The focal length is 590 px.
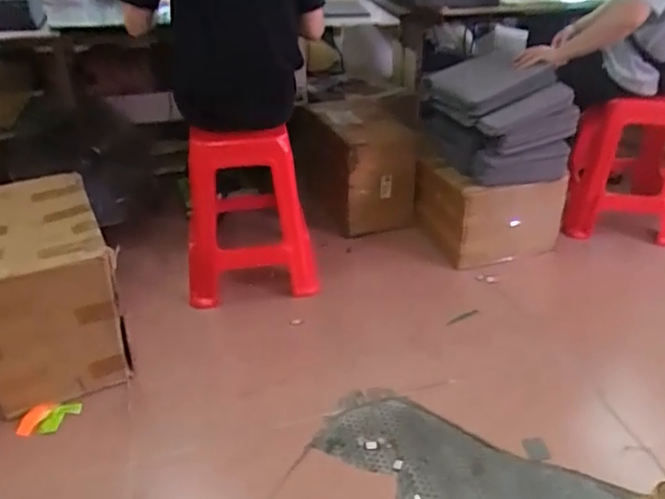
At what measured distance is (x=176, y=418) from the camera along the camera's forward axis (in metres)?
1.573

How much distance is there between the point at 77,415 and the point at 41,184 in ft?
2.175

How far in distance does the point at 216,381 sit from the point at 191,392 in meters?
0.085

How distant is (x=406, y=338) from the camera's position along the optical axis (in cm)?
174.7

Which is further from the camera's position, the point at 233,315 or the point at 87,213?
the point at 233,315

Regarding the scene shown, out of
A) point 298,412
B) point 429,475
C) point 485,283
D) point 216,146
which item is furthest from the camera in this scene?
point 485,283

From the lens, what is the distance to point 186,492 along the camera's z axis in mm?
1367

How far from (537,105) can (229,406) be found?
4.606 feet

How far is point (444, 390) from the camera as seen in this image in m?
1.603

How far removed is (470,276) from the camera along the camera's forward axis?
2.051 metres

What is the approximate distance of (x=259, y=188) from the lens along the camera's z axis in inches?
95.09

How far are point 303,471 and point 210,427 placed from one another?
0.294 metres

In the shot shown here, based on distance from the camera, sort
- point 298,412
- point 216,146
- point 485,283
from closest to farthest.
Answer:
1. point 298,412
2. point 216,146
3. point 485,283

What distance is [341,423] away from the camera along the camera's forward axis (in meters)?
1.509

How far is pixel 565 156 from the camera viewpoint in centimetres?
205.0

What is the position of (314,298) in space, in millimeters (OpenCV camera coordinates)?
(-55, 158, 1932)

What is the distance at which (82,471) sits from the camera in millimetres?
1411

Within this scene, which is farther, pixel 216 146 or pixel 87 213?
pixel 216 146

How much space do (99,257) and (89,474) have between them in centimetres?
49.0

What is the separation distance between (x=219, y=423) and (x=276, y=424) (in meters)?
0.147

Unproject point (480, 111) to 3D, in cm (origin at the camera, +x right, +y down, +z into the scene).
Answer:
(52.1, -48.2, 203.8)

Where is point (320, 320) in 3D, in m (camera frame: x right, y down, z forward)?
(-0.035, 0.220, 1.865)

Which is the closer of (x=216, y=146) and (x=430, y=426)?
(x=430, y=426)
